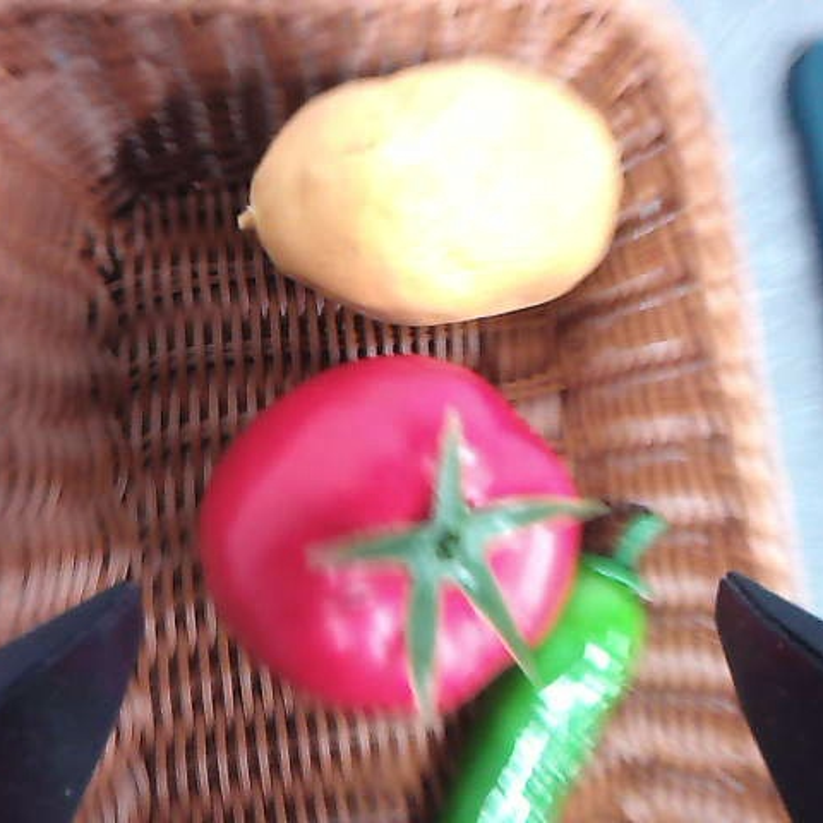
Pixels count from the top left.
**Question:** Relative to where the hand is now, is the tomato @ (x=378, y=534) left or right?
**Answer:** To bring the tool in line with the tomato @ (x=378, y=534), nudge it left.

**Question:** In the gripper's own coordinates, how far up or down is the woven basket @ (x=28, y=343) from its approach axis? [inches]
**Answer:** The gripper's vertical error to the woven basket @ (x=28, y=343), expressed in its own frame, is 0.8 in up.

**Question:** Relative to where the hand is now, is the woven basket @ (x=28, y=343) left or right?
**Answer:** To bring the tool in line with the woven basket @ (x=28, y=343), nudge it left.

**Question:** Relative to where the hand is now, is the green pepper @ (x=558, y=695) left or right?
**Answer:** To bring the tool in line with the green pepper @ (x=558, y=695), nudge it right.

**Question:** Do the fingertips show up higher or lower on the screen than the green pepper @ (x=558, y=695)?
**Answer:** In the picture, the fingertips appear higher than the green pepper @ (x=558, y=695).

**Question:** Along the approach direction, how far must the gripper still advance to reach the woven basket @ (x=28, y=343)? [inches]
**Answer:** The gripper's remaining advance to be level with the woven basket @ (x=28, y=343) is 2.9 in.

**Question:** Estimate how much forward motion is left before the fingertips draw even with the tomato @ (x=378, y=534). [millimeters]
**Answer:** Along where the gripper points, the separation between its tips and the tomato @ (x=378, y=534) is 26 mm.

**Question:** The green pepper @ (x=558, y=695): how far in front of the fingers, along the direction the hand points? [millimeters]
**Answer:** Only counting the approach direction, the green pepper @ (x=558, y=695) is forward of the fingertip plane by 53 mm.

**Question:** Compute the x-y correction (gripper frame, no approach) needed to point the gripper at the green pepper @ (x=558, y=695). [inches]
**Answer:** To center the green pepper @ (x=558, y=695) on the tool axis, the gripper moves 1.2 in right and 2.5 in down.

